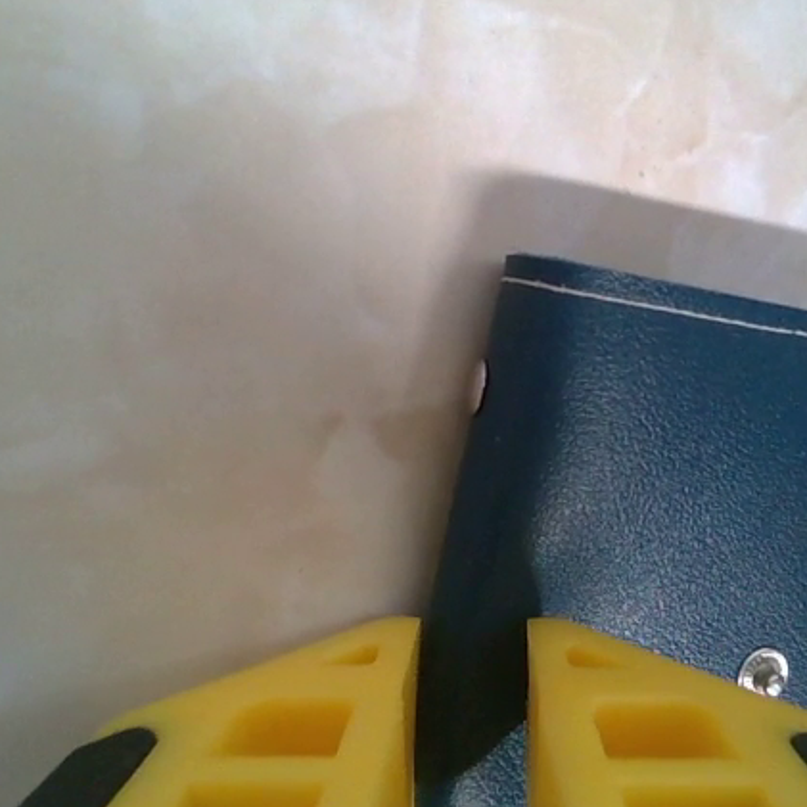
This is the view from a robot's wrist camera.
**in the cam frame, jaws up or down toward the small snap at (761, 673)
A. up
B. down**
B

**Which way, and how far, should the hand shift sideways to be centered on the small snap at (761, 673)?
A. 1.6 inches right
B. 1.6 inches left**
A

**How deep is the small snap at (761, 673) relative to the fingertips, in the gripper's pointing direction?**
0.4 inches

